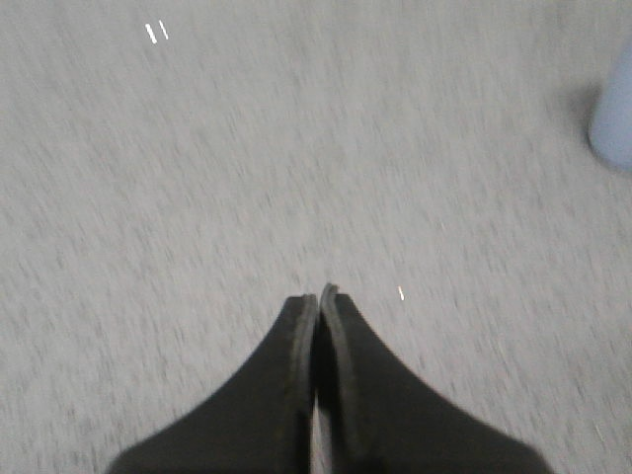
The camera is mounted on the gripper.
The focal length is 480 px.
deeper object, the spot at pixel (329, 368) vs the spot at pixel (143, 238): the spot at pixel (143, 238)
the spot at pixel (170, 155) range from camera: 13.9 inches
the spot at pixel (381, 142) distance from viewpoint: 14.6 inches
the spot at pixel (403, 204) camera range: 13.2 inches
